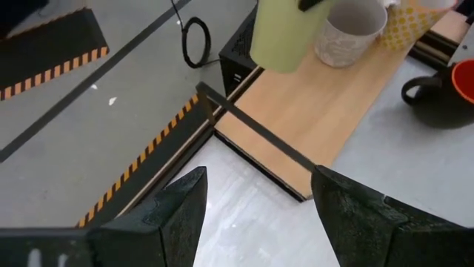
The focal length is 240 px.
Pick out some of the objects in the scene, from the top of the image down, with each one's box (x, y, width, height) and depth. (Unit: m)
- white patterned cup: [315, 0, 72, 67], 0.425 m
- yellow polka dot cup: [381, 0, 76, 50], 0.399 m
- black cable: [170, 0, 49, 69], 1.484 m
- black metal box: [219, 7, 38, 89], 0.867 m
- wooden board: [431, 10, 39, 34], 0.539 m
- wooden board: [216, 44, 192, 155], 0.430 m
- black mug: [401, 59, 73, 69], 0.389 m

